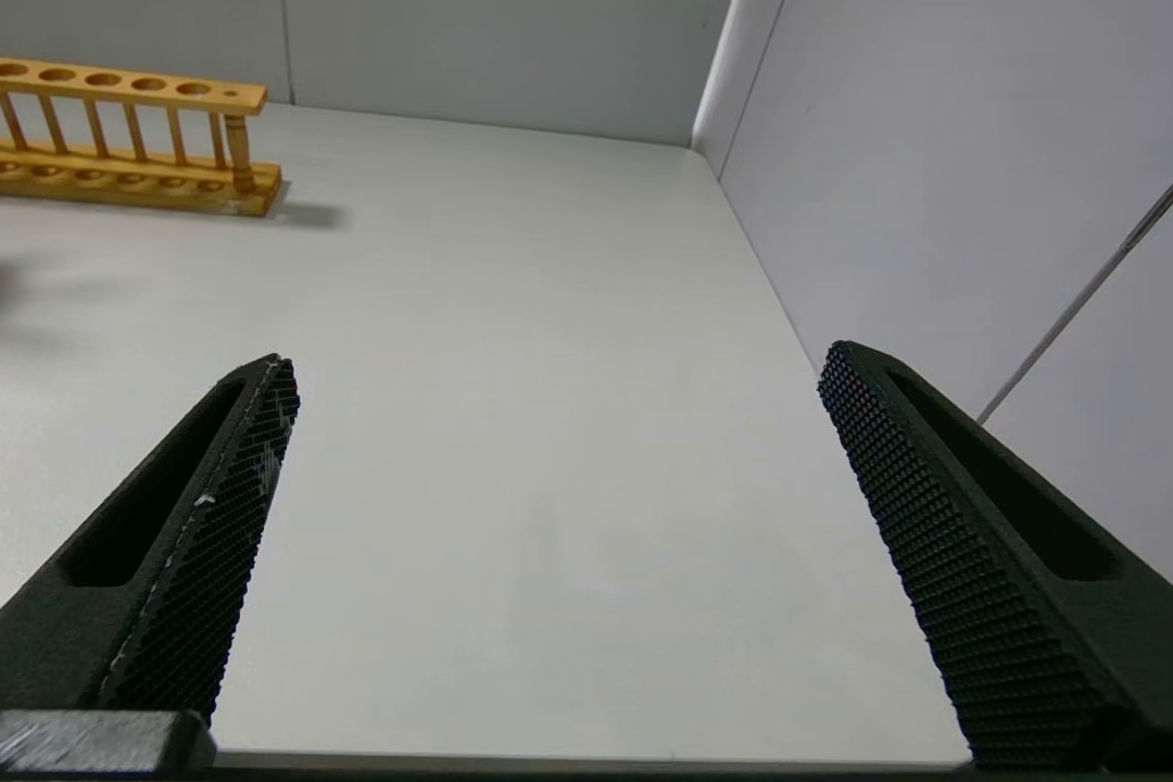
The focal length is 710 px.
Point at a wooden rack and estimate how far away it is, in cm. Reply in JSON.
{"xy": [24, 164], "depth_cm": 52.1}
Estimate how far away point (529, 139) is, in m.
0.70
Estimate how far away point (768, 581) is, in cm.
34.3
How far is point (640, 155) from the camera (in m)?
0.70
